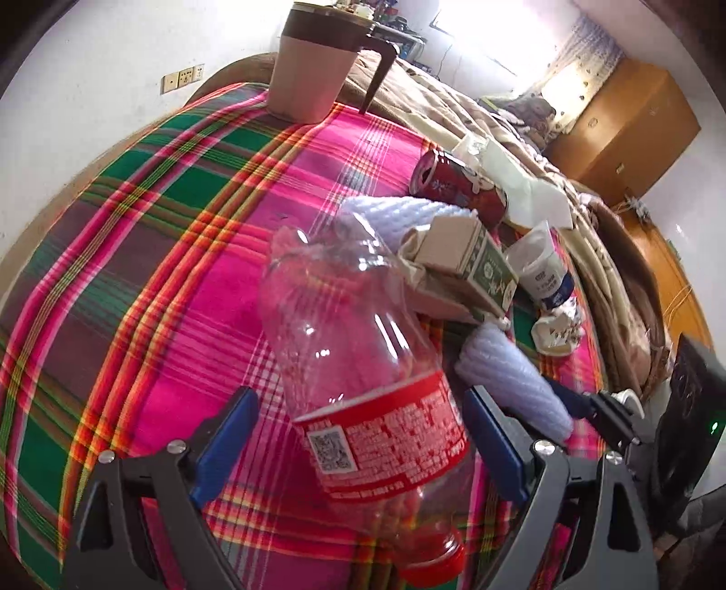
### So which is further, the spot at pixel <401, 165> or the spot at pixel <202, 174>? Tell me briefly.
The spot at pixel <401, 165>, it's more distant.

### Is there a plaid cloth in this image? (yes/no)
Yes

